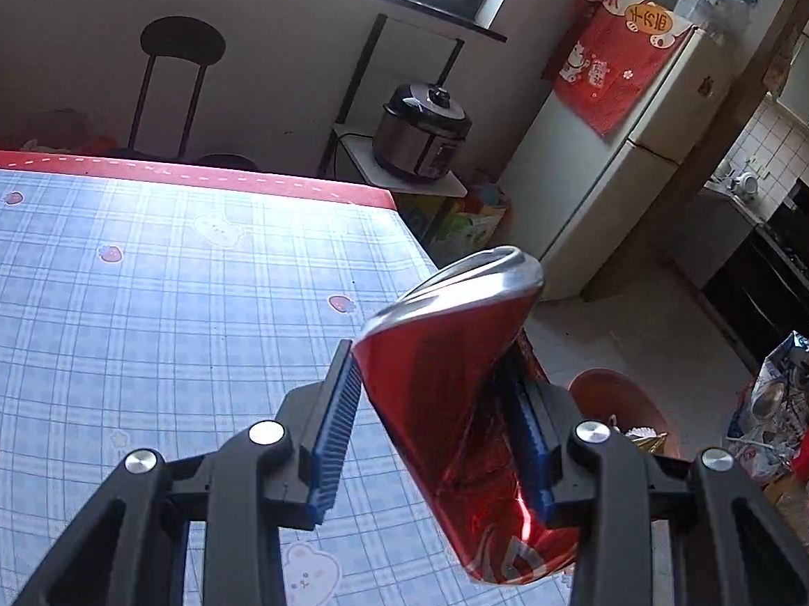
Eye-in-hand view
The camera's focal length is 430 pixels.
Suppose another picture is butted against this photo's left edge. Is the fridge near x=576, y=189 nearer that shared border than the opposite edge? no
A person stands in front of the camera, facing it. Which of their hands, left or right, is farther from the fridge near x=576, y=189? right
